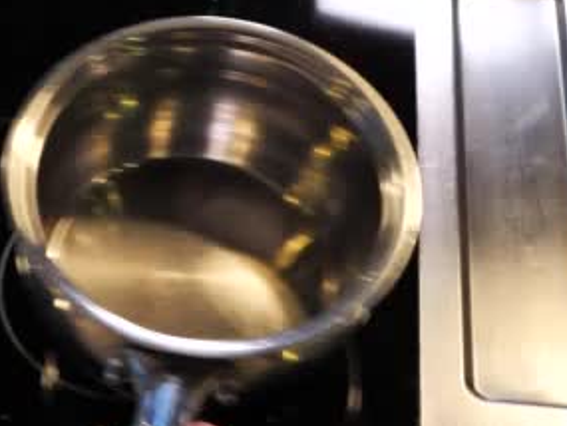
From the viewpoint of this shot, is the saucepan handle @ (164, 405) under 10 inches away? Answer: No
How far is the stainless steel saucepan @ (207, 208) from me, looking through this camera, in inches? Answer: 31.2
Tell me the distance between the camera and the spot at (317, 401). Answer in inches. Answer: 28.2
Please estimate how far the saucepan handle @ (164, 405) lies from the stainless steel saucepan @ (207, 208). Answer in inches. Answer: 7.0
